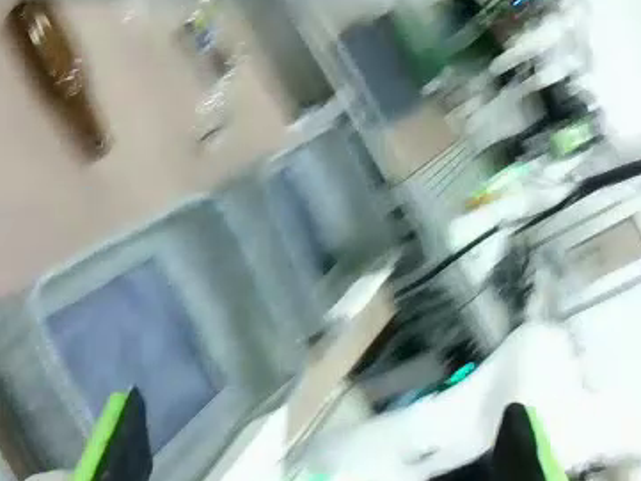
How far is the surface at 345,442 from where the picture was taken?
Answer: 38.4 in
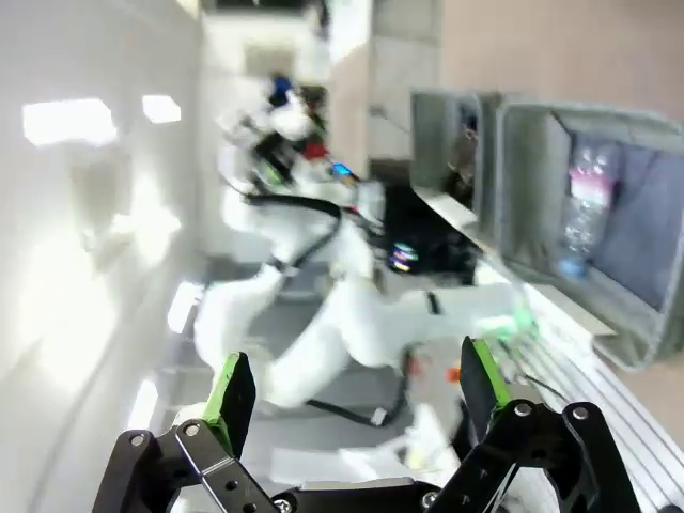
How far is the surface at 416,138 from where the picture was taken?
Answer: 29.9 in
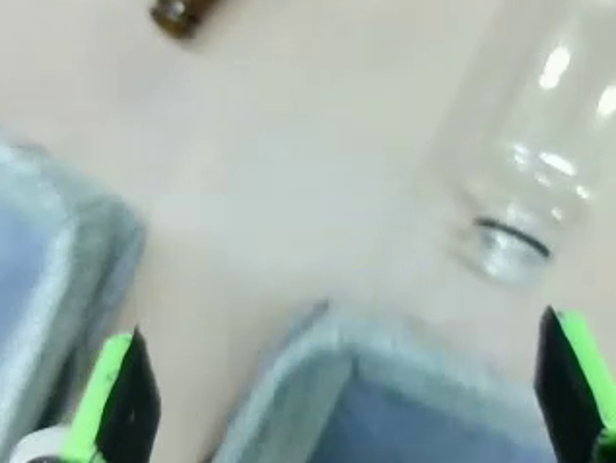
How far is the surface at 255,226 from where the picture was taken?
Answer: 13.7 in
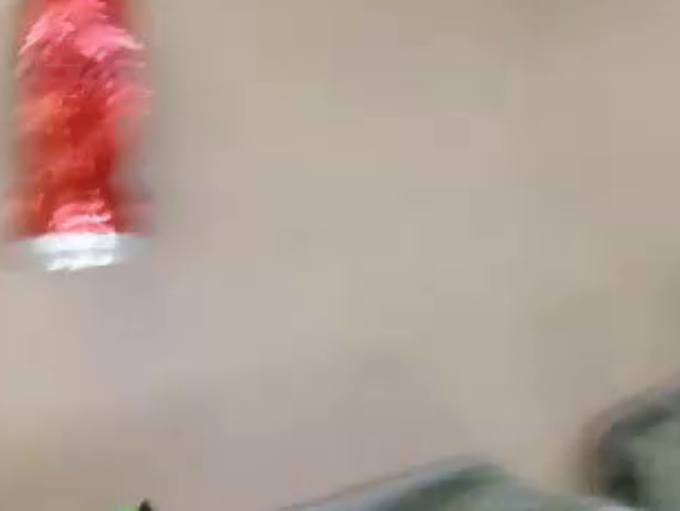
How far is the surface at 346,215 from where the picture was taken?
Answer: 17.0 in
